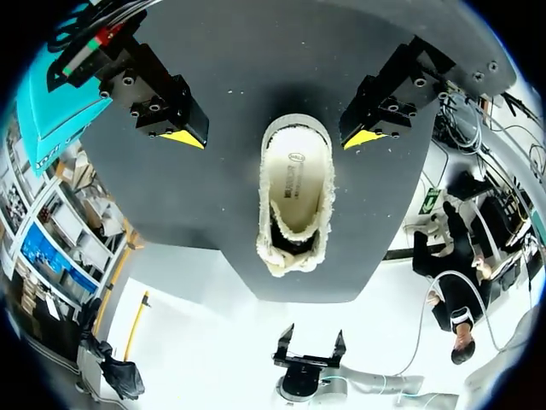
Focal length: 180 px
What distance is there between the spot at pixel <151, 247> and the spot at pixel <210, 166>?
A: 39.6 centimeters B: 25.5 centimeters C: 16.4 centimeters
A: 39.6 centimeters
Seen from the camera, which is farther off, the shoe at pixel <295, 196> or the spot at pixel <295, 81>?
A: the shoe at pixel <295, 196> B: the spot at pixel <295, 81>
A: the shoe at pixel <295, 196>
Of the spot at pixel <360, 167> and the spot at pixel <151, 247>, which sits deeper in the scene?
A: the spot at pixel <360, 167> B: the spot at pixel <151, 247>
B: the spot at pixel <151, 247>
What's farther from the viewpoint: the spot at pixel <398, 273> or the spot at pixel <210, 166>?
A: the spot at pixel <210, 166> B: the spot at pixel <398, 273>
B: the spot at pixel <398, 273>
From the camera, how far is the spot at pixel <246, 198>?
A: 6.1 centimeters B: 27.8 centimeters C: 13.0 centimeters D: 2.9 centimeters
B: 27.8 centimeters
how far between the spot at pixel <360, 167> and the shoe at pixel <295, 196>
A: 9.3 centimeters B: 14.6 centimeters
A: 9.3 centimeters
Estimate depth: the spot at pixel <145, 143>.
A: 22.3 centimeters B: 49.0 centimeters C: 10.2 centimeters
A: 22.3 centimeters
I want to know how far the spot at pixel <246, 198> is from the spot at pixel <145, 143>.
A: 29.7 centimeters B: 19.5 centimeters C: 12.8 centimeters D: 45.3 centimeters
B: 19.5 centimeters
